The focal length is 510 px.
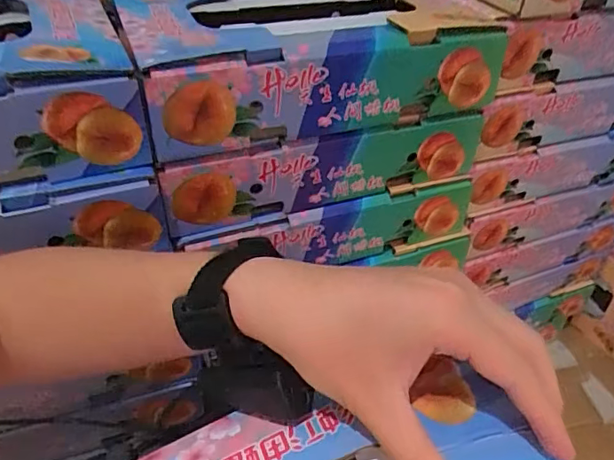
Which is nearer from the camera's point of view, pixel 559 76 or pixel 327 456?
pixel 327 456

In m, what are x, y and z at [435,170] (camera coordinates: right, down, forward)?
(0.165, -0.077, 0.649)

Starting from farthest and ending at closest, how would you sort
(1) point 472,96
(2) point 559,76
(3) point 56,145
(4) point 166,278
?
(2) point 559,76, (1) point 472,96, (3) point 56,145, (4) point 166,278

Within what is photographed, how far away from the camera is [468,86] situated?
590mm

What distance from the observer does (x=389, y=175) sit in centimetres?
62.7

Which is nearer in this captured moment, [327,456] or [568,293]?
[327,456]

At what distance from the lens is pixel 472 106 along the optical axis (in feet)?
2.009

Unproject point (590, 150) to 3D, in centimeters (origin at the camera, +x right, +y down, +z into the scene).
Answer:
(45.5, -12.8, 80.1)

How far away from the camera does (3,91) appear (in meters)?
0.424

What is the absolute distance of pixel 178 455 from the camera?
0.963ft

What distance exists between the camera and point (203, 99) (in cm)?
48.2

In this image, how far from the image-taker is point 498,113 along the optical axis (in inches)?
26.68

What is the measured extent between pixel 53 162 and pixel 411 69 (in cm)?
36.7

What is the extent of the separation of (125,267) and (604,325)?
1.155 m

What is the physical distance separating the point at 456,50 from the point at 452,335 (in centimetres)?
42.8

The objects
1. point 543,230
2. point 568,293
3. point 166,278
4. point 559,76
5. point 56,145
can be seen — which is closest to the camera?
point 166,278

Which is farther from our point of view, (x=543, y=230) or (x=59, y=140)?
(x=543, y=230)

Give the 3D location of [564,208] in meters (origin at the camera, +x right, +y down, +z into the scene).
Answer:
(0.443, -0.037, 0.858)

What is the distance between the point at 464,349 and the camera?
230mm

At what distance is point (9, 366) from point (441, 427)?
10.59 inches

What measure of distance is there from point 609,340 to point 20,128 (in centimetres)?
122.3

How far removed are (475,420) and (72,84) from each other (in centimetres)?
39.8

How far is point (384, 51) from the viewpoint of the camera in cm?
52.6
